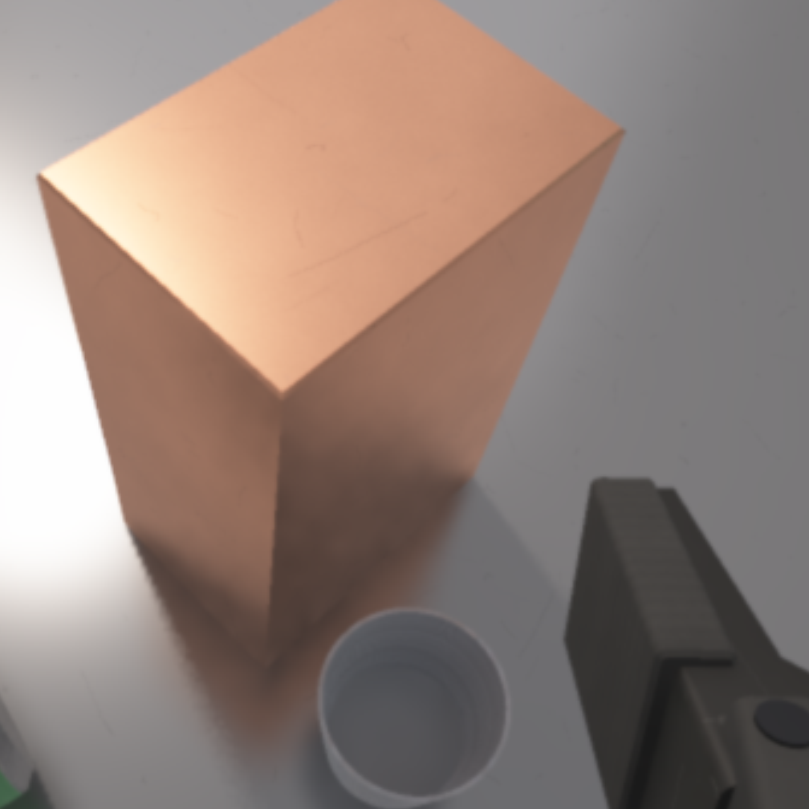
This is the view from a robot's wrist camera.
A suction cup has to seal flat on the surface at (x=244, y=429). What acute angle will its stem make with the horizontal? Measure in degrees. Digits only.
0
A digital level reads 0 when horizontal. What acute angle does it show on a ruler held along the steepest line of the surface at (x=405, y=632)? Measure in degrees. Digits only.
83
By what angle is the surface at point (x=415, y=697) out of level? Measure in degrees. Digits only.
0
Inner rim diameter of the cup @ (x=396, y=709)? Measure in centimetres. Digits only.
4.6
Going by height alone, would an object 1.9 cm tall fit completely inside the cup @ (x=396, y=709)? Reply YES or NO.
YES
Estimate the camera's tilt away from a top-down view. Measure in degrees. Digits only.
33
